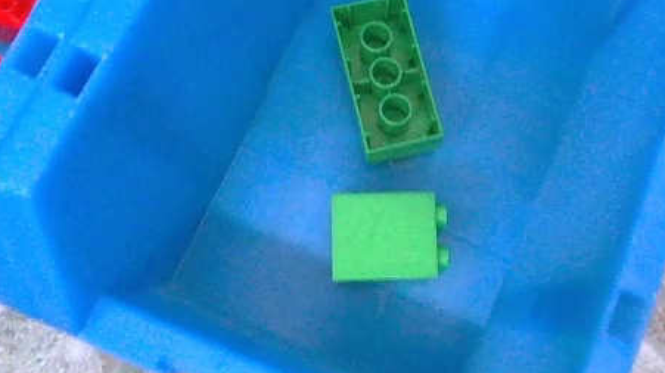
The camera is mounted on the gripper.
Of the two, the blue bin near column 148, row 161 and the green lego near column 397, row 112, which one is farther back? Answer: The farther one is the green lego.
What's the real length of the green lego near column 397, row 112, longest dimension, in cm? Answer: It measures roughly 6.6 centimeters.
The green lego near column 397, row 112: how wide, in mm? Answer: I'd estimate 31 millimeters.
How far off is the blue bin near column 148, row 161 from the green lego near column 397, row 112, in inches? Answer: My estimate is 4.0 inches.
